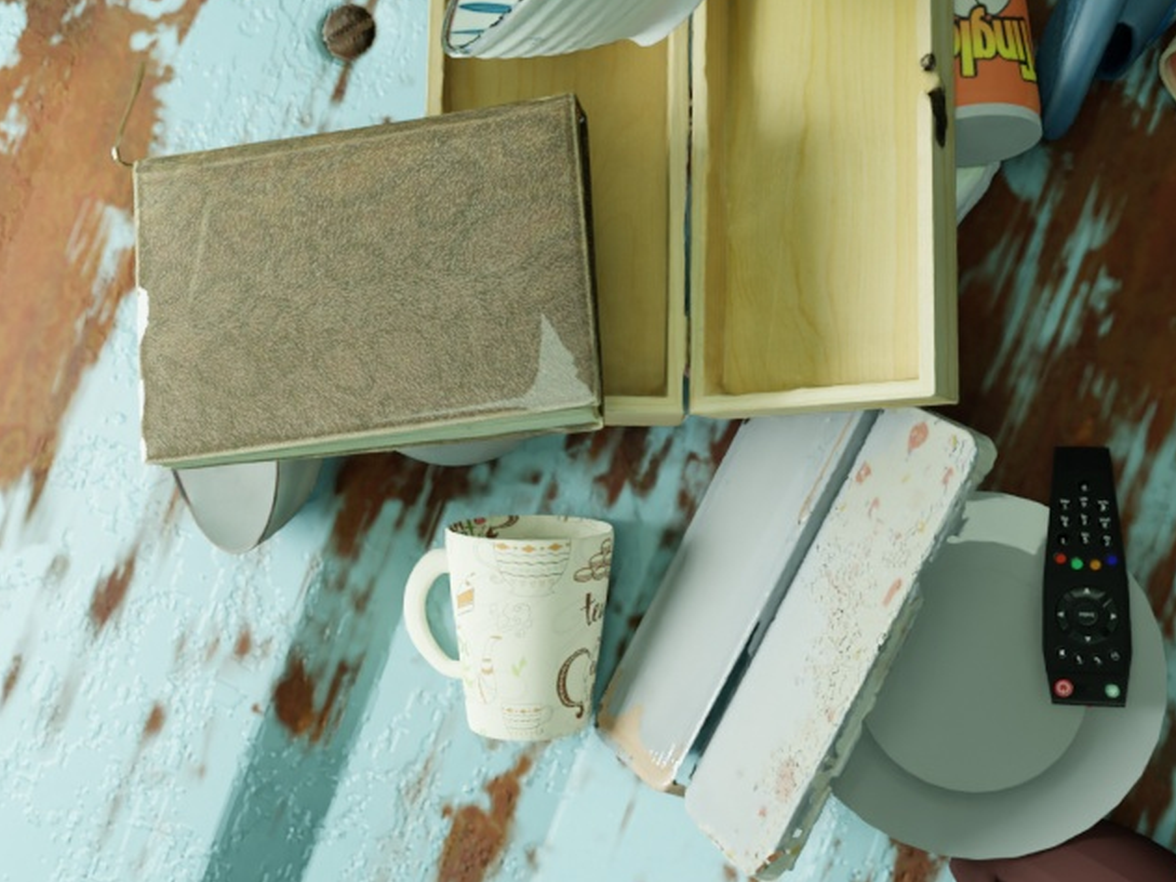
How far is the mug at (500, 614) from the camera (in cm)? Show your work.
Edge pixels: (509, 516), (509, 741)
True size ≈ 11.1 cm
Apparent size = 741 - 516 = 225 px
Focal length ≈ 1710 px
Depth = focal length × true size / apparent size = 1710 × 11.1 / 225 = 84.4 cm
